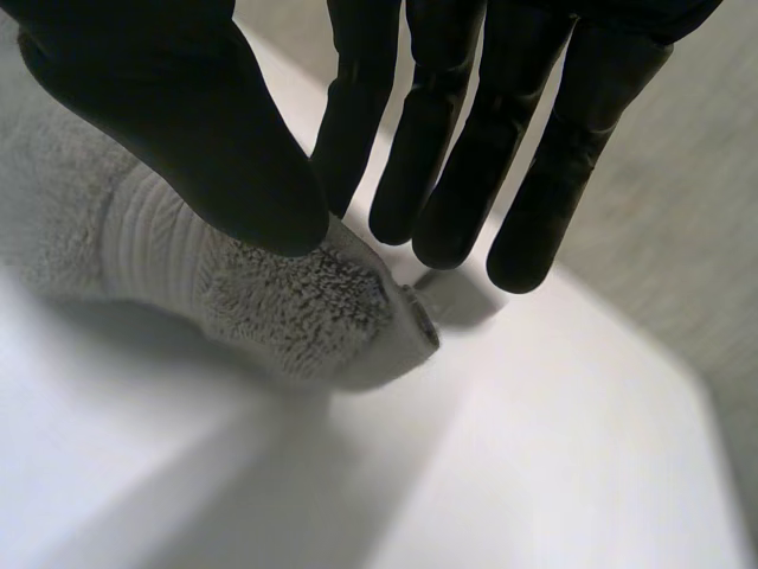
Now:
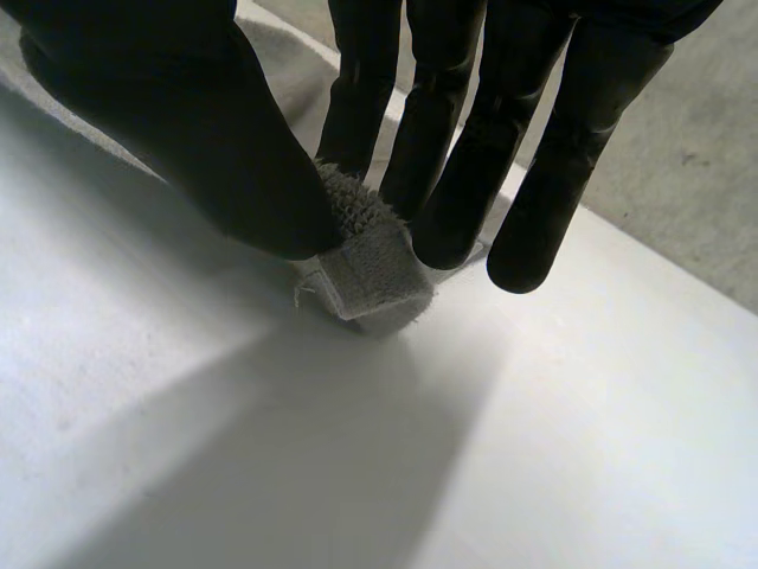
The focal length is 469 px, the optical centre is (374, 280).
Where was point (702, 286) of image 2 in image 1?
[614, 321]
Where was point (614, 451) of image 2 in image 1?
[493, 442]
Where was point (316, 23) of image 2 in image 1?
[310, 61]
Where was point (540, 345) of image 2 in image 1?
[453, 361]
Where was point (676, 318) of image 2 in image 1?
[579, 347]
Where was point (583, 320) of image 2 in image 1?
[494, 344]
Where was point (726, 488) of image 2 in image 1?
[577, 476]
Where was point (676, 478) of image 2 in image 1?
[539, 465]
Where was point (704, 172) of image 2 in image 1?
[621, 226]
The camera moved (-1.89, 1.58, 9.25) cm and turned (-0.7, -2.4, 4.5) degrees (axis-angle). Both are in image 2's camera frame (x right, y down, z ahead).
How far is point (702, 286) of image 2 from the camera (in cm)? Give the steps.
In image 1: (614, 321)
Lens distortion: small
Without the rotation = (614, 321) rotated by (0.7, 2.4, -4.5) degrees = (641, 296)
Parallax in x = 641 - 702 = -61 px
Pixels from centre = 641 - 374 = 267 px
Depth = (focal length * move right - pixels from centre * move ahead) / parallax = (469 * (-1.89) - 267 * 9.25) / (-61) = (-886.41 - 2469.75) / (-61) = -3356.16 / (-61) = 55.0 cm
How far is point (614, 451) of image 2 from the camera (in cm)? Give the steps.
In image 1: (493, 442)
Lens distortion: small
Without the rotation = (493, 442) rotated by (0.7, 2.4, -4.5) degrees = (526, 427)
Parallax in x = 526 - 614 = -88 px
Pixels from centre = 526 - 374 = 152 px
Depth = (focal length * move right - pixels from centre * move ahead) / parallax = (469 * (-1.89) - 152 * 9.25) / (-88) = (-886.41 - 1406) / (-88) = -2292.41 / (-88) = 26.1 cm
